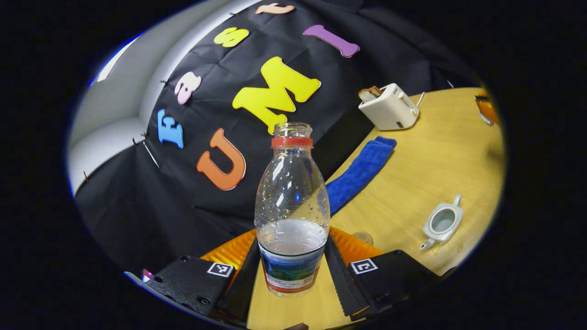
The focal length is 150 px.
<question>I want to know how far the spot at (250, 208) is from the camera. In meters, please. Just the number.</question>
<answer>0.718</answer>
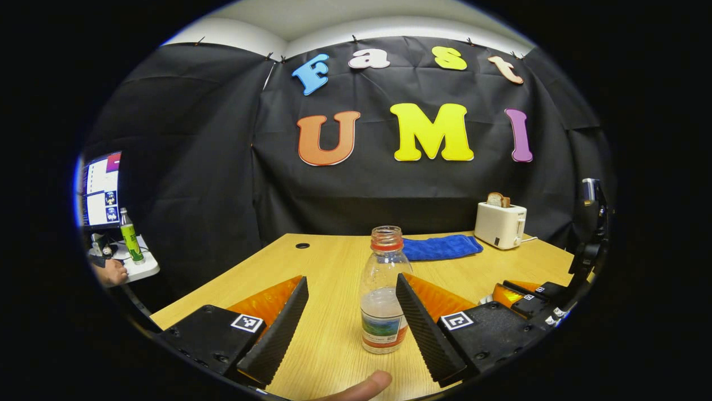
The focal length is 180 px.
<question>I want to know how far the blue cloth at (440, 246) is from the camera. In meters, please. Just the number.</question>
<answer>0.501</answer>
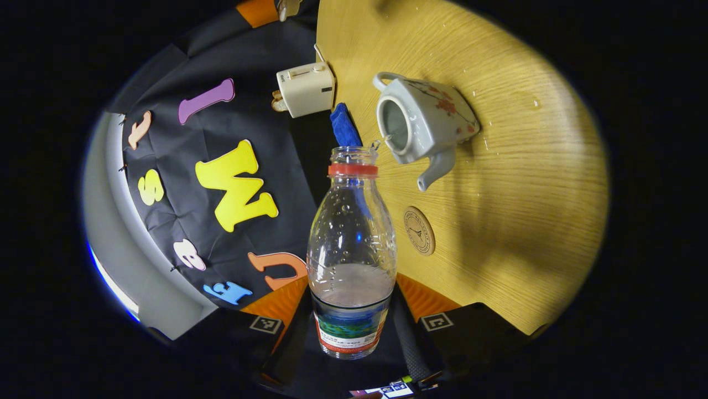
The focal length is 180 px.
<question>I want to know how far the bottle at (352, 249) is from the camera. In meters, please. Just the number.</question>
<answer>0.091</answer>
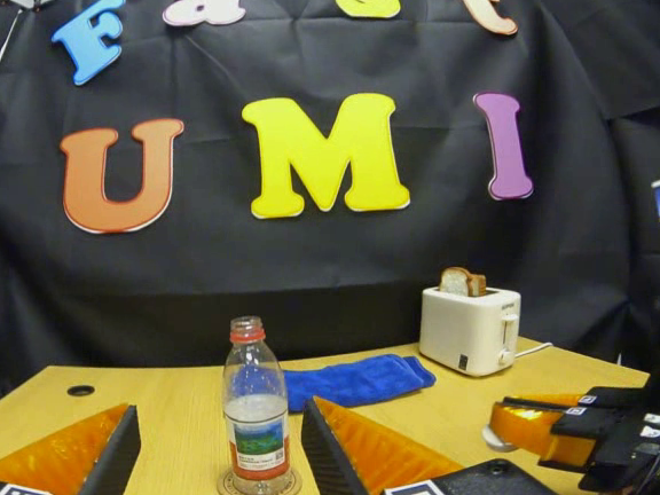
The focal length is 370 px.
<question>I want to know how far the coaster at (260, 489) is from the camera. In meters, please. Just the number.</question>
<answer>0.274</answer>
